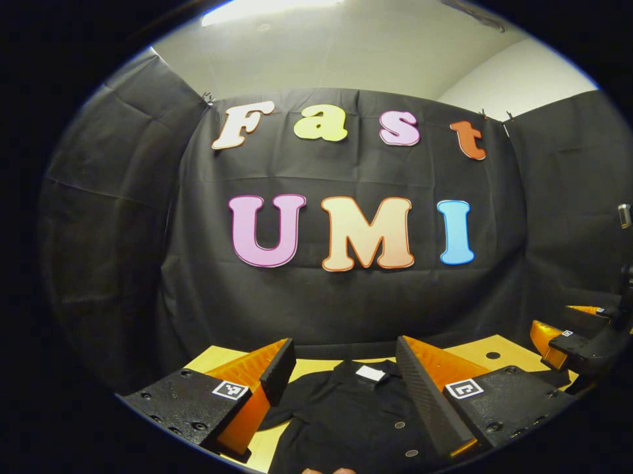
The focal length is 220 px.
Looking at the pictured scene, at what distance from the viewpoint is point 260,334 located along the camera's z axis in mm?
739

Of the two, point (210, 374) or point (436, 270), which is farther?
point (436, 270)

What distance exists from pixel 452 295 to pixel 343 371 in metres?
0.541

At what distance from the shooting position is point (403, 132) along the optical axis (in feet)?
2.493

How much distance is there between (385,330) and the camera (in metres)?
0.708

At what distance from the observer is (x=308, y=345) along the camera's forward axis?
0.722 m

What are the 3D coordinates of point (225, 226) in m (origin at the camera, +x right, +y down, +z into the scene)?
(-0.351, -0.045, 0.754)

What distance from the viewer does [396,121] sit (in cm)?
76.8

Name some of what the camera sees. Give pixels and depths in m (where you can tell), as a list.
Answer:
- black buttoned shirt [354, 415]
- pale wooden table [505, 349]: 0.346 m

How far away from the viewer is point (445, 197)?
0.705 m

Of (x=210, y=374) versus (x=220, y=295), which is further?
(x=220, y=295)

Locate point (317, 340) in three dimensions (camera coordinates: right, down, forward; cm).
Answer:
(-0.9, 45.6, 72.3)

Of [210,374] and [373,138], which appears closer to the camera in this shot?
[210,374]

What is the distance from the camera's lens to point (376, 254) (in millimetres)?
724

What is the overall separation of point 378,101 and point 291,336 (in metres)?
1.255

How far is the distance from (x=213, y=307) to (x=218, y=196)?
1.671ft

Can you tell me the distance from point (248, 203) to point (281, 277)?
1.091 feet

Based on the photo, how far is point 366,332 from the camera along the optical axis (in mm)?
715
